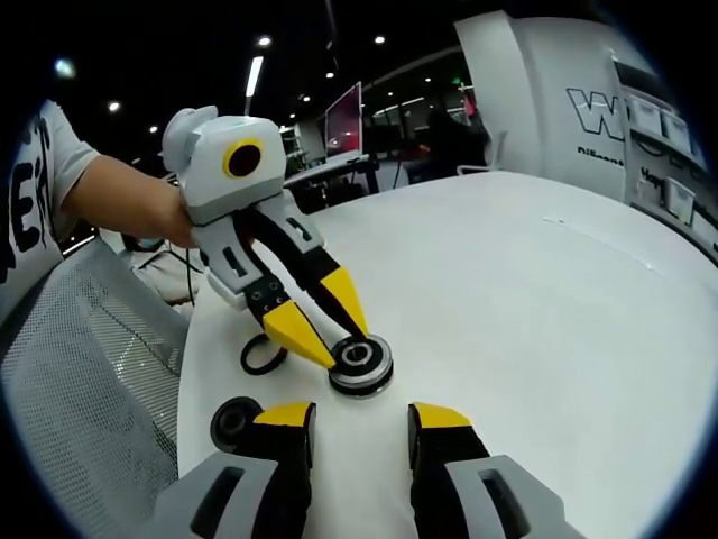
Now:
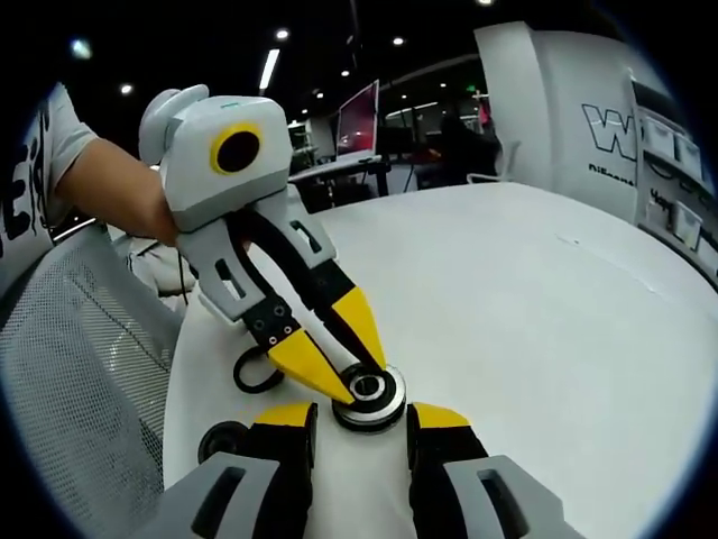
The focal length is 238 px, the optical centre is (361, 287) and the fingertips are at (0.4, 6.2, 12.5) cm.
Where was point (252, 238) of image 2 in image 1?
[256, 235]
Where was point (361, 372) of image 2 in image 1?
[351, 342]
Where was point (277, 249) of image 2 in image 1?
[275, 241]
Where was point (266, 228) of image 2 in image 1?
[266, 224]
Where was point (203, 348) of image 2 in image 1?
[213, 337]
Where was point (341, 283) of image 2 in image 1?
[328, 265]
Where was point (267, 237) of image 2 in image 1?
[267, 232]
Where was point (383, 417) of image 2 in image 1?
[371, 378]
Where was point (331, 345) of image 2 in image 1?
[321, 319]
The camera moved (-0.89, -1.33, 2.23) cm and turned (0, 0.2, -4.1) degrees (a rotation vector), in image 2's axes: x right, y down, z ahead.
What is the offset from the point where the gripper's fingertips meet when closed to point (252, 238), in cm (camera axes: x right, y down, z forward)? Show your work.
Match in image 1: (256, 235)
Lens distortion: too large to triangulate
Depth by eye ≈ 14.5 cm
Right of the camera ≈ -7.2 cm
Down from the camera ≈ -3.3 cm
From the fingertips = (right, down, depth) - fingertips = (-7.2, -3.3, 14.5) - (0.4, 6.2, 12.5) = (-7.6, -9.5, 2.0) cm
Between the fingers? no
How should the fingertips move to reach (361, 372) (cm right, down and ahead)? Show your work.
Match in image 1: (351, 342)
Lens distortion: small
Without the rotation = (351, 342) rotated by (0, -0.2, 4.1) degrees = (346, 341)
Disparity in y = 341 - 372 = -31 px
Pixels from centre = 341 - 287 = 54 px
Depth = (focal length * move down - pixels from centre * move ahead) / disparity = (238 * (-1.33) - 54 * 2.23) / (-31) = (-316.54 - 120.42) / (-31) = -436.96 / (-31) = 14.1 cm
Right of the camera ≈ 0.0 cm
Down from the camera ≈ 5.3 cm
From the fingertips = (right, down, depth) - fingertips = (0.0, 5.3, 14.1) - (0.4, 6.2, 12.5) = (-0.4, -0.9, 1.6) cm
Between the fingers? no
